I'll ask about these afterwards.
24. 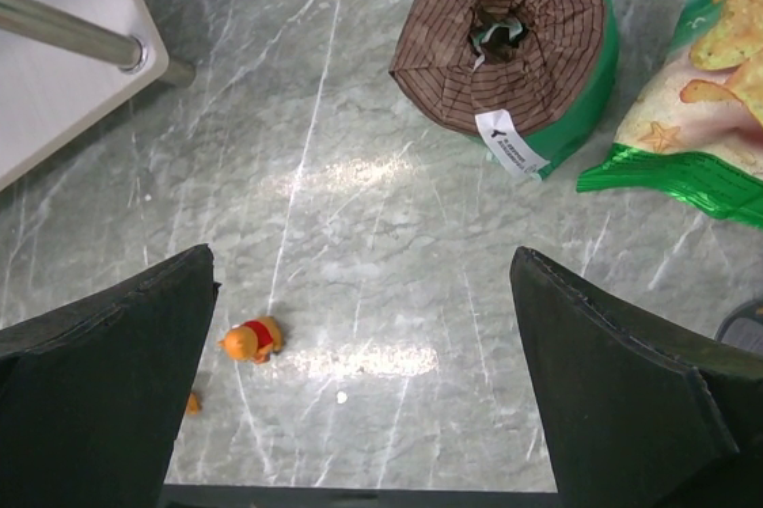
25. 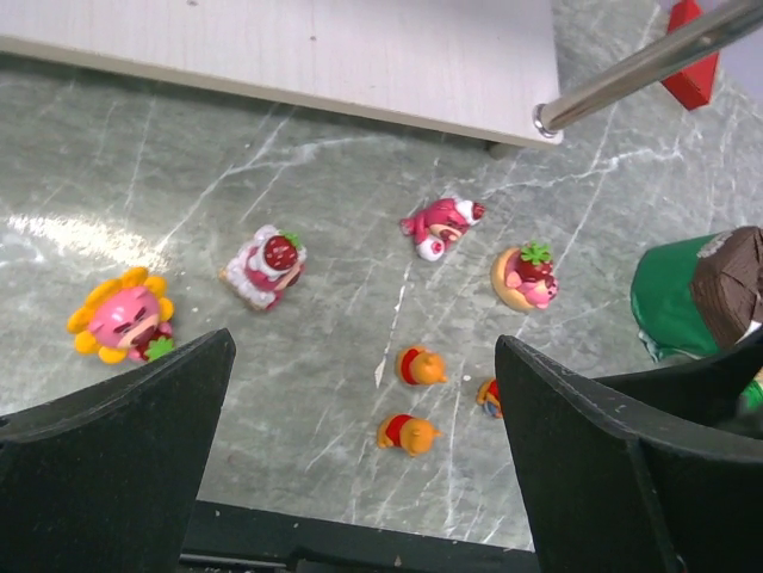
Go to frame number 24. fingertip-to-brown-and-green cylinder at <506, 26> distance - 21 centimeters
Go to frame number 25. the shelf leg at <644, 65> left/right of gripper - right
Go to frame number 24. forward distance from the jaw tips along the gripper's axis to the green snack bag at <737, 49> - 15 centimeters
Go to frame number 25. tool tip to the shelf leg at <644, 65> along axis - 24 centimeters
